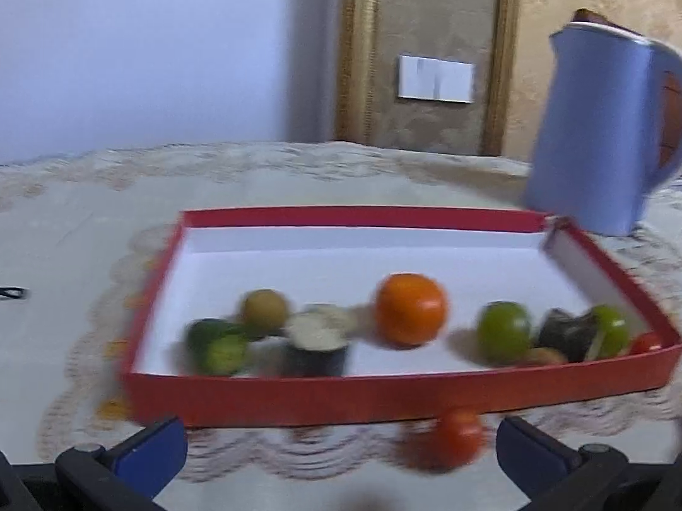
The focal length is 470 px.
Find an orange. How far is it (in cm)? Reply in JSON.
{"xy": [410, 309], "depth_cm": 25.3}
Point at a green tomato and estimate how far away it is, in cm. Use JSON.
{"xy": [501, 329], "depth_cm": 24.7}
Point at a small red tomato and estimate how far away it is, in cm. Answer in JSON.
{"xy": [455, 440], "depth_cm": 18.5}
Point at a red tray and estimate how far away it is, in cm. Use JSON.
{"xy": [311, 252], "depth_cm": 35.4}
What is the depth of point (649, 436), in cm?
21.0
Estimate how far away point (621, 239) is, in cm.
45.1
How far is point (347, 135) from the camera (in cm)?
88.4
